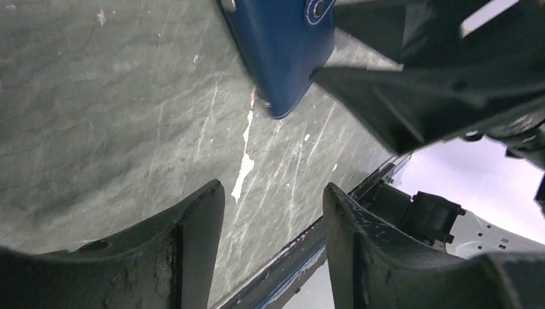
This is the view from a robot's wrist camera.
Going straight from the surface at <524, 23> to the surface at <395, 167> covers 0.539 m.
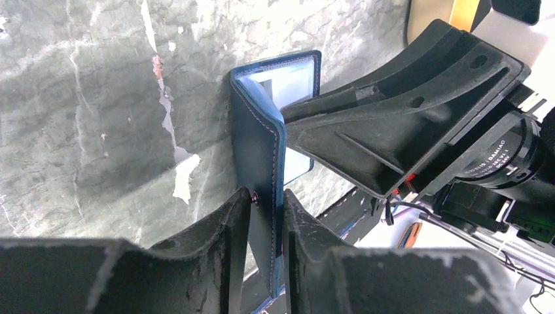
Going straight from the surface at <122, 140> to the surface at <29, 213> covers 0.047 m.
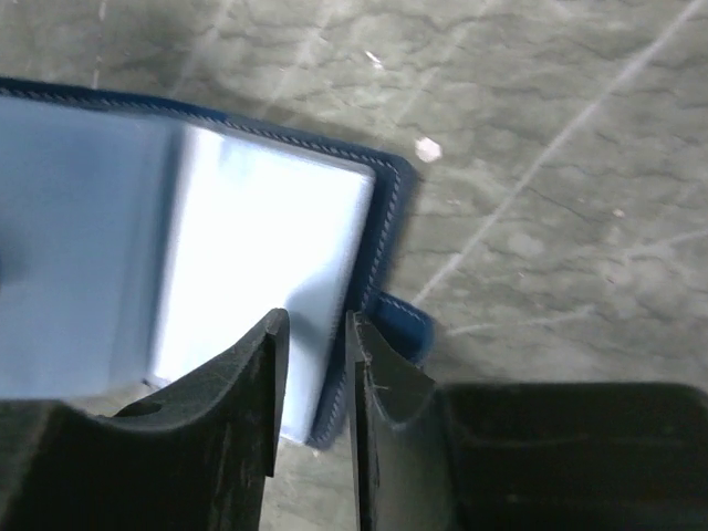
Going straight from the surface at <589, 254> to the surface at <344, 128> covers 0.080 m.
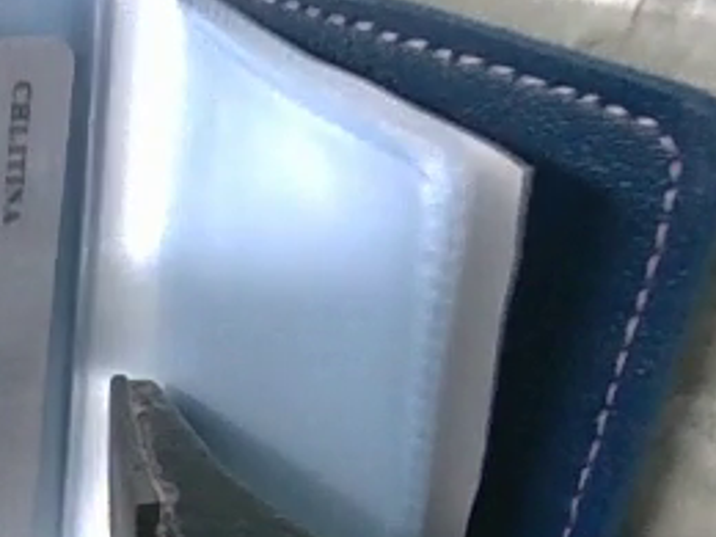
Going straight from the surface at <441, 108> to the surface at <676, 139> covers 0.020 m.
